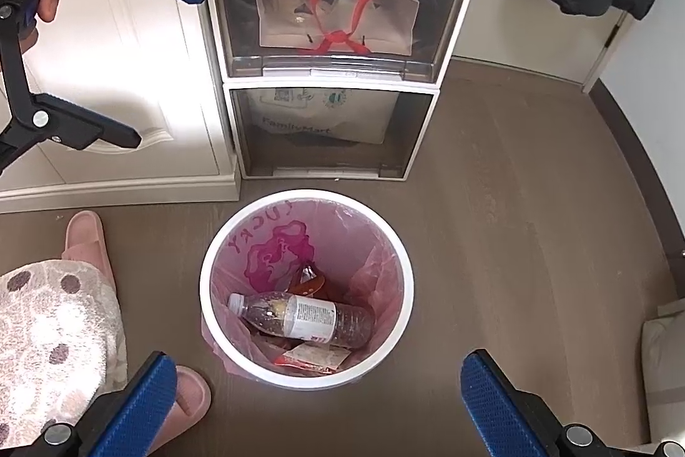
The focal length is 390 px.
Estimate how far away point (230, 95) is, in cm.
63.7
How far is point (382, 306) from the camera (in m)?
0.52
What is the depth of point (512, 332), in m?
0.72
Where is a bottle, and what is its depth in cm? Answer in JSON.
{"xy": [275, 314], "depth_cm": 52.7}
